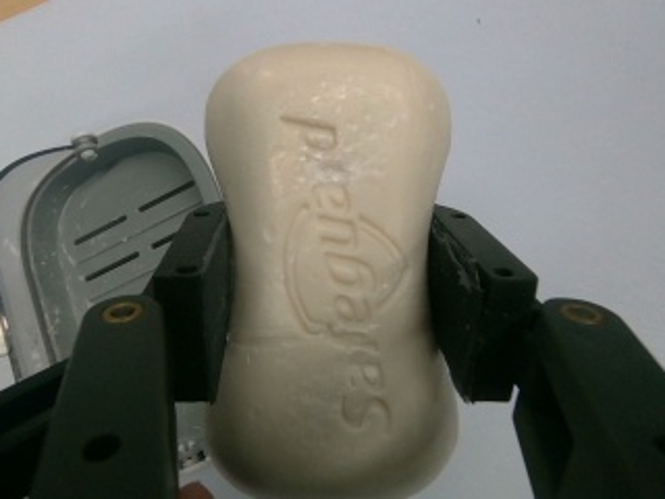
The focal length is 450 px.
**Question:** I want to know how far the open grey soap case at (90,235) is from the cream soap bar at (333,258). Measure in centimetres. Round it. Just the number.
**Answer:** 14

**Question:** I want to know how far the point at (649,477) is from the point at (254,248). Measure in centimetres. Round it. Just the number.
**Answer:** 6

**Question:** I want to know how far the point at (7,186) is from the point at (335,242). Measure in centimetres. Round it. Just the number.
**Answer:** 14

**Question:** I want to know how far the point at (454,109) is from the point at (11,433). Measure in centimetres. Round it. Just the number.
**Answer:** 23

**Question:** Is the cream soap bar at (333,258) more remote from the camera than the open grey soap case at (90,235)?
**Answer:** No.

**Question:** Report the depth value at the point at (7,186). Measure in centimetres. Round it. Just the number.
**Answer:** 15

